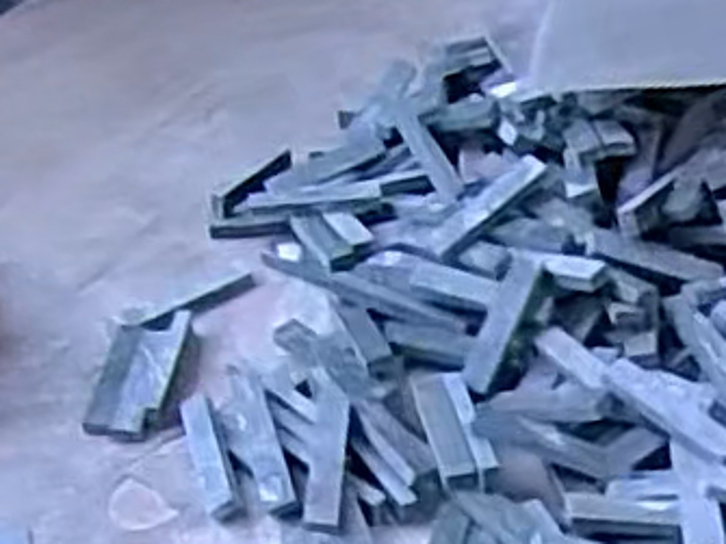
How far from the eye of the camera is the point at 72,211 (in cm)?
67.3

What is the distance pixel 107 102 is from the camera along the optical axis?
745 mm

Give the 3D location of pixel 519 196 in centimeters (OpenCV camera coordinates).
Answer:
(6.8, -3.3, 61.3)

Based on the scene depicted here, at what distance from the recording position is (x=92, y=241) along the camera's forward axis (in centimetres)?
65.6

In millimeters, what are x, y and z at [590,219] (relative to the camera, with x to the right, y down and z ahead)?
(98, -22, 603)

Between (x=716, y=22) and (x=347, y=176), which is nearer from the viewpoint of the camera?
(x=716, y=22)

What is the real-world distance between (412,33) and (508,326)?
268 mm

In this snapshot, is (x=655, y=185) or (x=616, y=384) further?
(x=655, y=185)

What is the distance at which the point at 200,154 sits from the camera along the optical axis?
704 mm

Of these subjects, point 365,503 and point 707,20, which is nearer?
point 365,503

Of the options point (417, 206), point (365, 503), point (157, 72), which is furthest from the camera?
point (157, 72)

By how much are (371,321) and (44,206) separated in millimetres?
185

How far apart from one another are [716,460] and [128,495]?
0.22 m

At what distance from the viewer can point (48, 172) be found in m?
0.70

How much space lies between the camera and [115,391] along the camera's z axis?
574 mm

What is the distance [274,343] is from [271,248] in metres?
0.07

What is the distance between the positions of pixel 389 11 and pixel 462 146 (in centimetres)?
17.7

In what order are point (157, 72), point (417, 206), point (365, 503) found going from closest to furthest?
point (365, 503) → point (417, 206) → point (157, 72)

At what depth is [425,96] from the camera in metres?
0.68

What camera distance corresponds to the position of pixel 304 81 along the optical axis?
75.6 centimetres

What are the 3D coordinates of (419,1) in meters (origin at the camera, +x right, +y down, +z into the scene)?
(0.033, -0.160, 0.823)

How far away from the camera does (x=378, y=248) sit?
630mm

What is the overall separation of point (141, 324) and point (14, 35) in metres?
0.26
